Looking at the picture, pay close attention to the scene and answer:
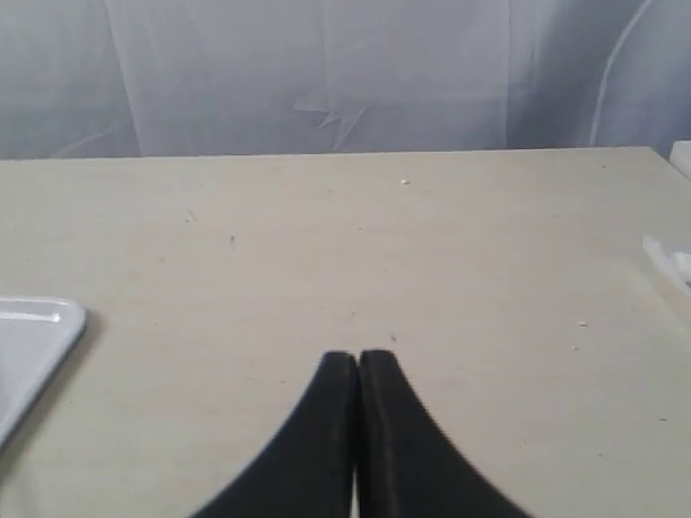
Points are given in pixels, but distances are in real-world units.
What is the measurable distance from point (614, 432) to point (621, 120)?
0.552 m

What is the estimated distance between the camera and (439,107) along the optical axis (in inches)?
30.91

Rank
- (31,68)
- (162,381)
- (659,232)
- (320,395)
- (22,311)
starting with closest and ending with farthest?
(320,395)
(162,381)
(22,311)
(659,232)
(31,68)

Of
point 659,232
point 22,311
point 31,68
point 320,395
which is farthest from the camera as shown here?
point 31,68

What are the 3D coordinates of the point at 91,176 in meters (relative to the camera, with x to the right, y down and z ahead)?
(-0.257, -0.084, 0.649)

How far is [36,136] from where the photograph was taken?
82.6 centimetres

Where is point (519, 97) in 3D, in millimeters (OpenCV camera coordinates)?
(217, -202, 777)

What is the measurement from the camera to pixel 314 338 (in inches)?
16.85

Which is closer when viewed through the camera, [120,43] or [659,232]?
[659,232]

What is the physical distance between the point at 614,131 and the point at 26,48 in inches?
28.88

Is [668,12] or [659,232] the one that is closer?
[659,232]

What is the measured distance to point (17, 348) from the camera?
0.420 m

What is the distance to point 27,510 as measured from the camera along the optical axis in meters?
0.323

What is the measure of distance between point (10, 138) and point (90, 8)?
0.705ft

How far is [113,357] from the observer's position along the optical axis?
0.415 metres

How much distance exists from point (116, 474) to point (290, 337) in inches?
5.32

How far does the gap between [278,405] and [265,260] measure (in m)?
0.160

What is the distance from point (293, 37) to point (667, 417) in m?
0.569

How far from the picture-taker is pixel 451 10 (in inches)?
28.34

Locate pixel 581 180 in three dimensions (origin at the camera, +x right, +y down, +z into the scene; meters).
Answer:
(0.239, -0.079, 0.635)

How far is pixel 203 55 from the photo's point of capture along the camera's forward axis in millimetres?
755

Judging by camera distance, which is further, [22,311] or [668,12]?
[668,12]

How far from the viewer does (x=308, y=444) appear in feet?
0.276
